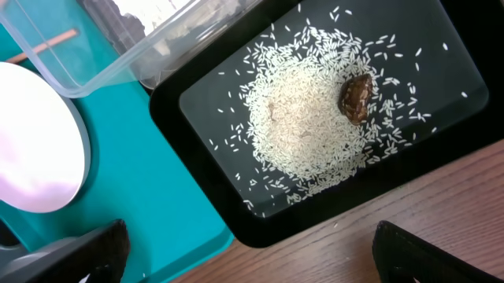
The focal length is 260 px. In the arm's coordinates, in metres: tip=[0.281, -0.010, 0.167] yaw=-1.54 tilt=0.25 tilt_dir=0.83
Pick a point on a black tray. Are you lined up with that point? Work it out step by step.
Black tray: pixel (476, 19)
Where the gripper would land: (280, 132)
Error right in the picture ≈ 0.147 m
Error up in the picture ≈ 0.099 m
Picture right, in the arm's axes = (cos(yaw), sin(yaw)) = (cos(-1.54), sin(-1.54)) = (0.031, -1.000)
Picture up, in the arm's axes = (-sin(yaw), cos(yaw)) = (1.000, 0.031)
Move = error right × picture right + error up × picture up = 0.147 × (0.031, -1.000) + 0.099 × (1.000, 0.031) = (0.104, -0.144) m
Target = tip + move = (0.281, -0.010) + (0.104, -0.144) = (0.385, -0.154) m
Length of the move = √(0.104² + (-0.144)²) = 0.178 m
Lined up (within 0.02 m)? 0.178 ≥ 0.02, so no
